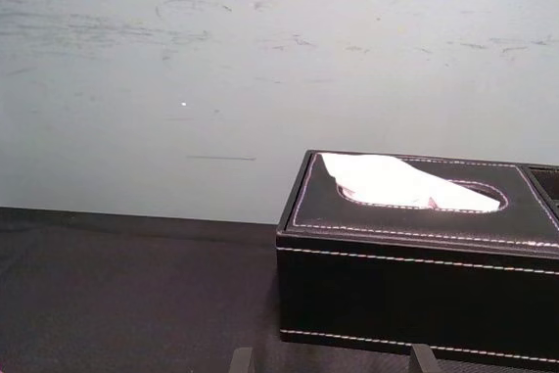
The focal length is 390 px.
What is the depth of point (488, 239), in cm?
22.0
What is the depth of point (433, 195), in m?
0.25
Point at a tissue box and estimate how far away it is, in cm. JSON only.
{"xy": [511, 286], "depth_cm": 22.1}
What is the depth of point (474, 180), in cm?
27.9
